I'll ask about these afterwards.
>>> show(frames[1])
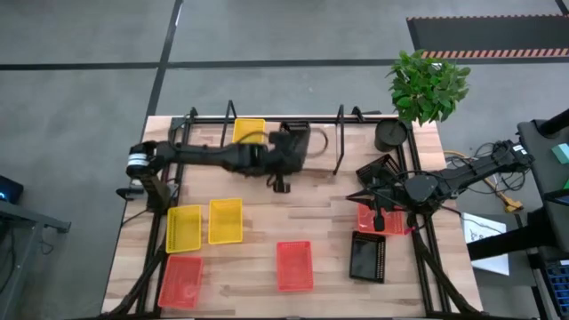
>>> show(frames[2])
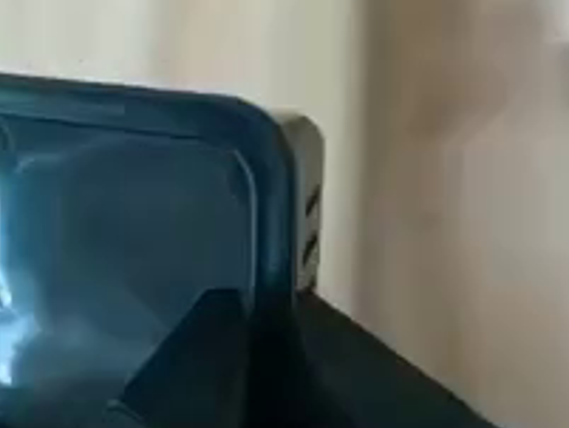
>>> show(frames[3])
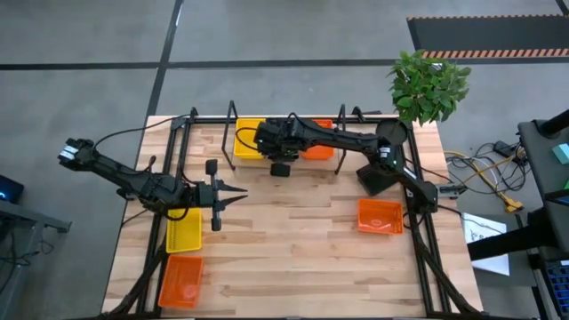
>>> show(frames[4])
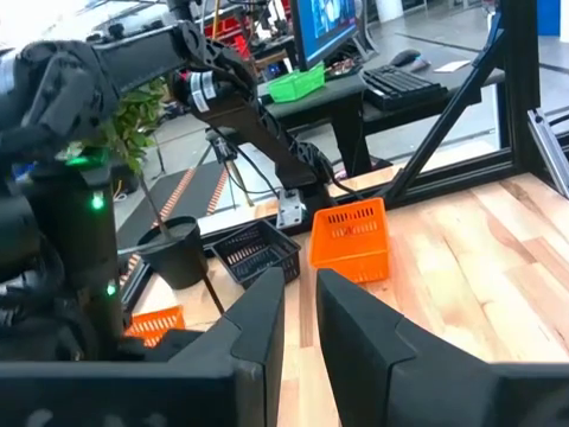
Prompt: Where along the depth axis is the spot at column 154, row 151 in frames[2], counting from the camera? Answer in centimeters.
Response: 14.8 cm

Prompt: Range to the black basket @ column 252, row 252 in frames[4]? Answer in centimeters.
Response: 70.1 cm

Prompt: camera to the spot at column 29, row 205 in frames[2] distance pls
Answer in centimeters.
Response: 16.1 cm

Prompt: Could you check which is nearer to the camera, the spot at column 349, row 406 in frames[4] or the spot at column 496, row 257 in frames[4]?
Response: the spot at column 349, row 406 in frames[4]

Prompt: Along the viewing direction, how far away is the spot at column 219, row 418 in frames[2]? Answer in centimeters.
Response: 7.3 cm

